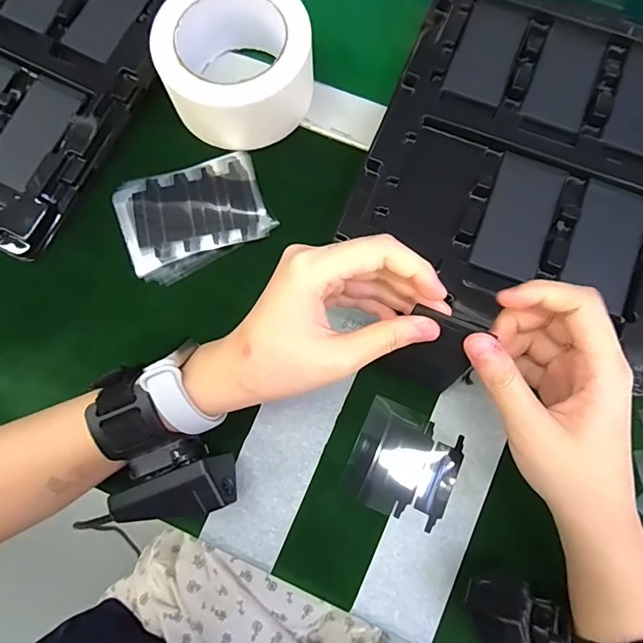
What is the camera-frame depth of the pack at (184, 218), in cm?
33.9
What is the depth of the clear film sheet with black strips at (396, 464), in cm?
29.5
